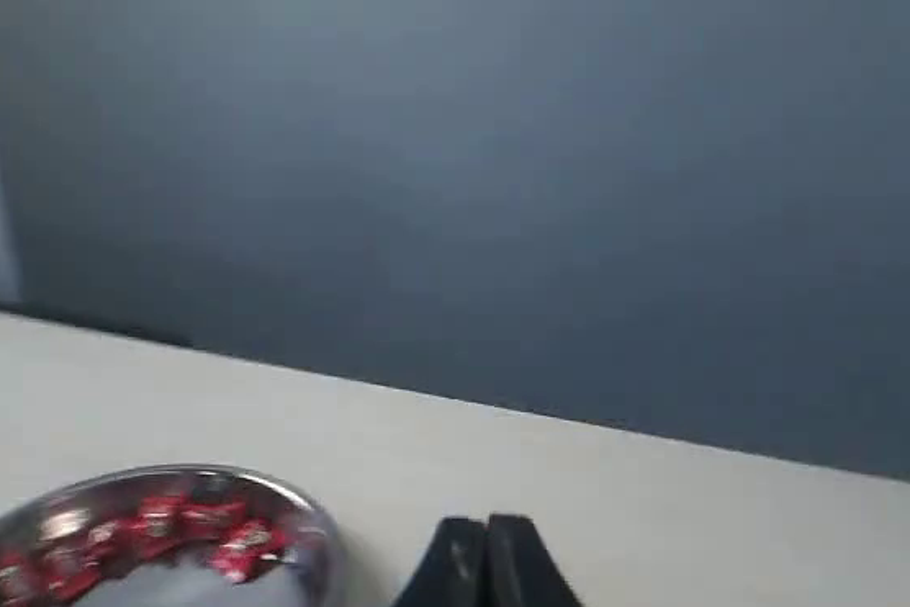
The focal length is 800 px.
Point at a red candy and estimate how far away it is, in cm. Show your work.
Pixel: (252, 547)
Opposite edges: (231, 535), (265, 565)
Size in pixels = √((265 − 231)² + (565 − 535)²) = 45 px
Actual size ≈ 3.0 cm
Distance = focal length × actual size / size in pixels = 800 × 3.0 / 45 = 53.3 cm
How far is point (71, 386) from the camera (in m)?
0.68
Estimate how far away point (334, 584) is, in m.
0.45
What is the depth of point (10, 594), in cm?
46.3
